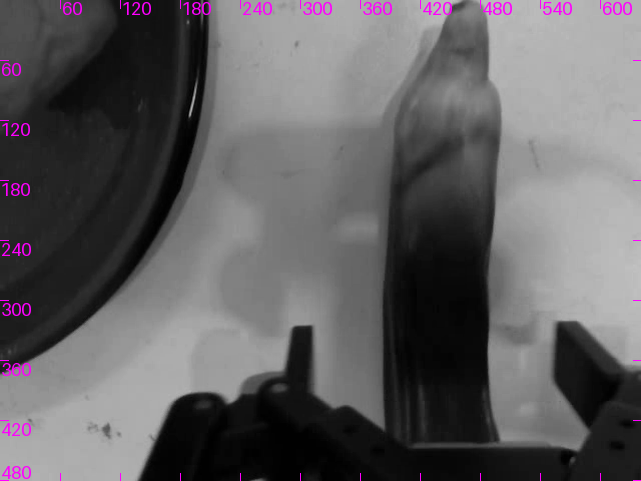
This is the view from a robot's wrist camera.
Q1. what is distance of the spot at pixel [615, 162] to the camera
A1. about 192 mm

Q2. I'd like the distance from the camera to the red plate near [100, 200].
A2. about 198 mm

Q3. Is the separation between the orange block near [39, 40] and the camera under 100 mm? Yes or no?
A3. no

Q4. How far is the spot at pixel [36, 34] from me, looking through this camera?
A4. about 144 mm

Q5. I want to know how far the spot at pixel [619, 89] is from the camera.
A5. about 186 mm

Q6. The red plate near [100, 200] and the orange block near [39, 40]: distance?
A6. about 64 mm

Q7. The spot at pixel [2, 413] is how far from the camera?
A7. about 239 mm

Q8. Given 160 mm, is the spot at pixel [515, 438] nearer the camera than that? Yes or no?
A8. no

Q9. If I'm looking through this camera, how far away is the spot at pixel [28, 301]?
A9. about 198 mm

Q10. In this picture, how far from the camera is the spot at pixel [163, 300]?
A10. about 219 mm

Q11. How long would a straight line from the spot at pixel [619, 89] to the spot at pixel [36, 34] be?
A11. about 163 mm

